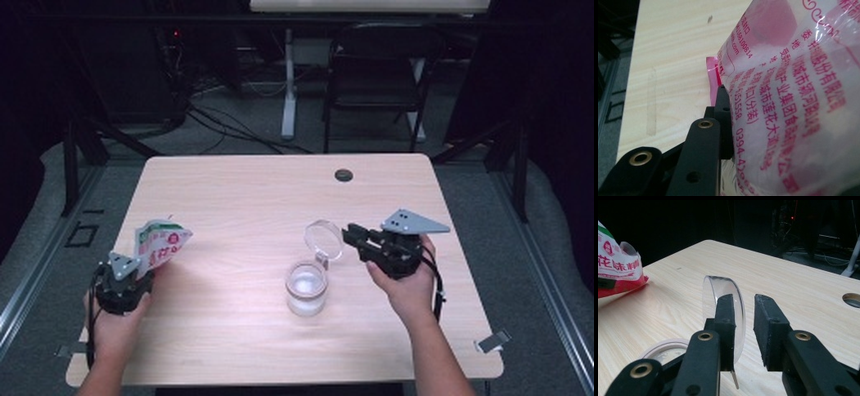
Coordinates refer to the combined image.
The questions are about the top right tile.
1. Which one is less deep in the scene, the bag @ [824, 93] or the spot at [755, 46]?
Closer: the bag @ [824, 93]
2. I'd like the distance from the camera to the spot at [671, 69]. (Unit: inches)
Roughly 8.2 in from the viewpoint.
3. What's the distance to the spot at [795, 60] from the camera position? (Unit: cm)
That's 7.8 cm.
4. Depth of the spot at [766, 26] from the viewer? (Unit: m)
About 0.098 m from the camera.
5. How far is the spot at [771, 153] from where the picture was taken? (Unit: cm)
6.4 cm from the camera.
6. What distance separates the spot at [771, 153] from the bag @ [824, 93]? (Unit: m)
That's roughly 0.028 m.
